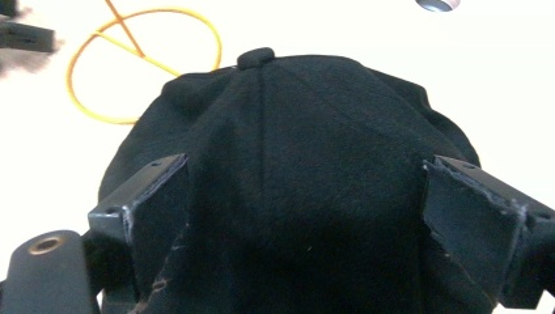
(1) At what distance from the camera does point (59, 126) appear? I need it in mm. Reply in plain English.
Solution: From the viewpoint of this photo, point (59, 126) is 272 mm away.
(2) At what distance from the camera does point (131, 124) appear? I need it in mm. Reply in plain English.
Solution: From the viewpoint of this photo, point (131, 124) is 268 mm away.
(3) At what distance from the camera does point (526, 85) appear? I need it in mm. Reply in plain English.
Solution: From the viewpoint of this photo, point (526, 85) is 263 mm away.
(4) At what distance from the camera does point (313, 51) appear? I need it in mm. Reply in plain English.
Solution: From the viewpoint of this photo, point (313, 51) is 297 mm away.
(5) At what distance from the camera does point (77, 28) appear? I need it in mm. Reply in plain English.
Solution: From the viewpoint of this photo, point (77, 28) is 334 mm away.
(6) At what distance from the camera does point (76, 100) appear? I need it in mm. Reply in plain English.
Solution: From the viewpoint of this photo, point (76, 100) is 285 mm away.
(7) Guess how far point (87, 100) is from the lens. I need it in mm. Reply in plain English.
Solution: Point (87, 100) appears at a camera distance of 285 mm.
(8) Give an estimate of the distance between point (77, 28) and point (313, 51). I need it in mm. Reply in plain English.
Solution: In the real scene, point (77, 28) and point (313, 51) are separated by 280 mm, point to point.
